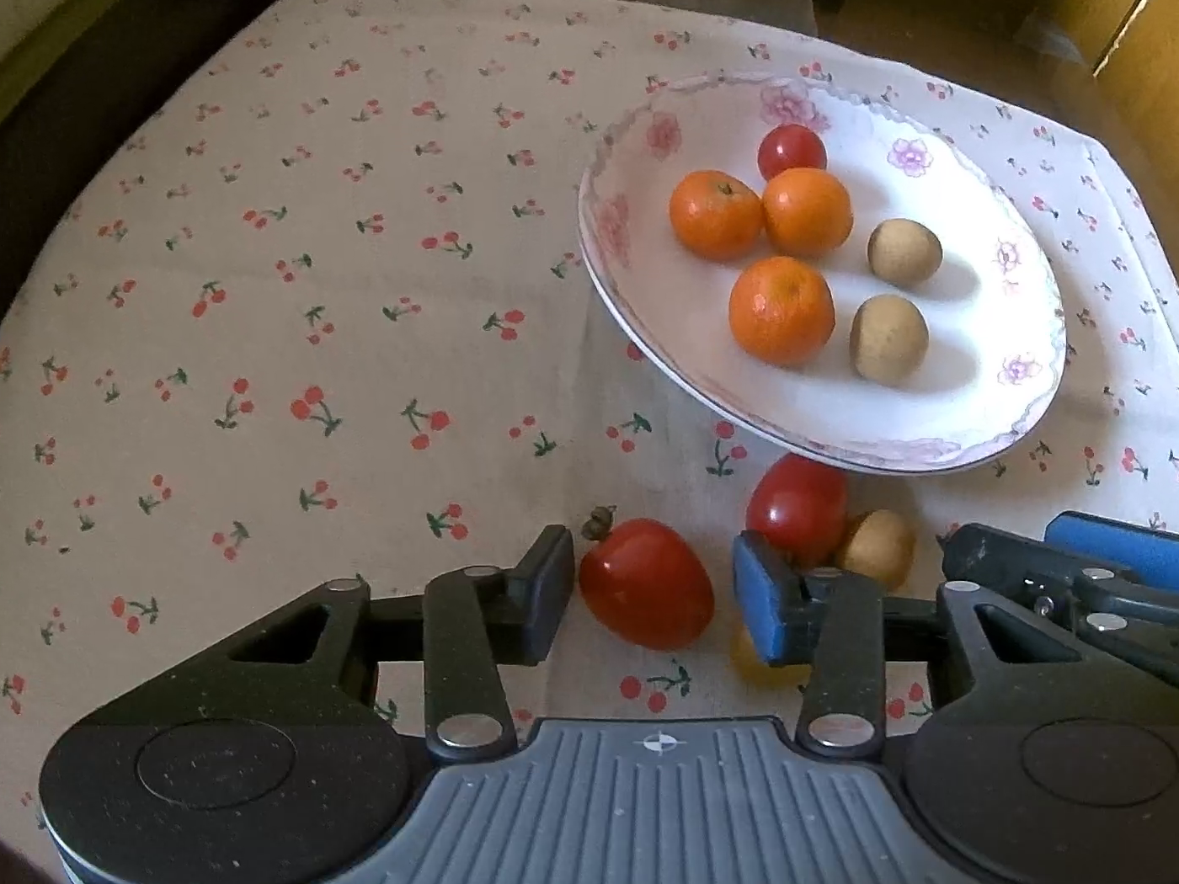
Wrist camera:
What's the actual width across the large red tomato, in centimeters?
Answer: Approximately 2.9 cm.
What distance separates the white flowered plate @ (611,226) from the tan fruit @ (877,546), in centimeters?
Answer: It's about 12.7 cm.
